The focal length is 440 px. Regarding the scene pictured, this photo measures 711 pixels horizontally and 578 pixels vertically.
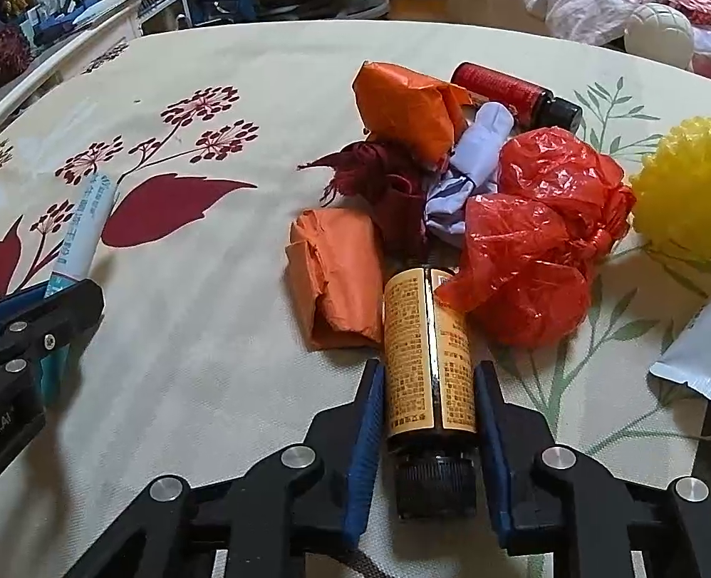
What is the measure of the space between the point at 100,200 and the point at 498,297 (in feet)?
0.51

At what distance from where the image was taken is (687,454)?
9.7 cm

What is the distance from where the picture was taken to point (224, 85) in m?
0.28

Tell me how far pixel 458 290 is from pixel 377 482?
5.7 cm

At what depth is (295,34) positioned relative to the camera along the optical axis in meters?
0.34

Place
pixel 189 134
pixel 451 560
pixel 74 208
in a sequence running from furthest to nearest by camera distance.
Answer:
1. pixel 189 134
2. pixel 74 208
3. pixel 451 560

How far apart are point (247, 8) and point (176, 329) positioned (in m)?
1.99

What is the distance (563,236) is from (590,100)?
0.17 meters

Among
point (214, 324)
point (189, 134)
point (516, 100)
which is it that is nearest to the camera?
point (214, 324)

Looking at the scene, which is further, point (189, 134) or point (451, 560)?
point (189, 134)

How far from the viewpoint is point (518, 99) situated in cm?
19.2

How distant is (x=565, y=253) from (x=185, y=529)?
11.8cm

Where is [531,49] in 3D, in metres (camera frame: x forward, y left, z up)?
(0.272, -0.125, 0.178)

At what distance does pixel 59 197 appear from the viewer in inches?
8.96

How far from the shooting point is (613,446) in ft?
0.34

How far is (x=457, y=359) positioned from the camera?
0.11 metres

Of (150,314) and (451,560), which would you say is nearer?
(451,560)

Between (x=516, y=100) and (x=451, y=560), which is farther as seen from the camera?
(x=516, y=100)

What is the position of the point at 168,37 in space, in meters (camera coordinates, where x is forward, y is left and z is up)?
(0.416, 0.229, 0.280)

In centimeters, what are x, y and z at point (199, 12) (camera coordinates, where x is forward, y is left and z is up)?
(162.4, 76.8, 121.7)

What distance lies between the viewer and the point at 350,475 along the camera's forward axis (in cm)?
7.8

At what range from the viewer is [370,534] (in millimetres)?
103

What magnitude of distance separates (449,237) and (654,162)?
0.08 m
